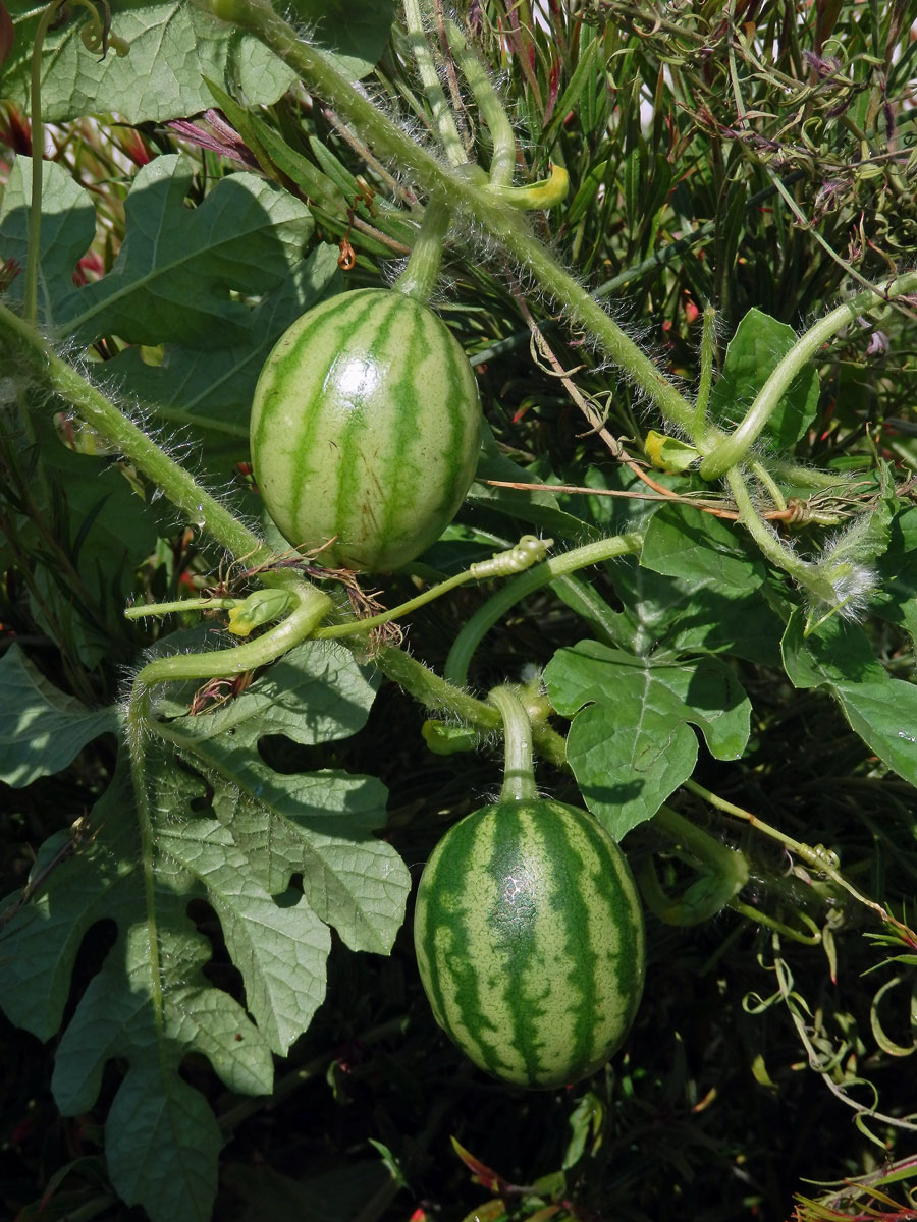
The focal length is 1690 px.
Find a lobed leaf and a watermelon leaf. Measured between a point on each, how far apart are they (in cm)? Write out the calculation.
Lobed leaf: pixel (191, 259), depth ~ 40.8 cm
Watermelon leaf: pixel (642, 726), depth ~ 37.7 cm
Offset across the image ~ 15.3 cm
Depth offset = 40.8 - 37.7 = 3.1 cm
Distance = sqrt(offset across the image**2 + depth offset**2) = sqrt(15.3**2 + 3.1**2) = 15.6 cm
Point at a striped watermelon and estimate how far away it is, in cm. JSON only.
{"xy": [530, 940], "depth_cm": 36.3}
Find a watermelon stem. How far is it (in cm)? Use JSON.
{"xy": [515, 745], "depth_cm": 38.7}
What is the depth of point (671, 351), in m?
0.437
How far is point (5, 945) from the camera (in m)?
0.399
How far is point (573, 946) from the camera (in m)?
0.361
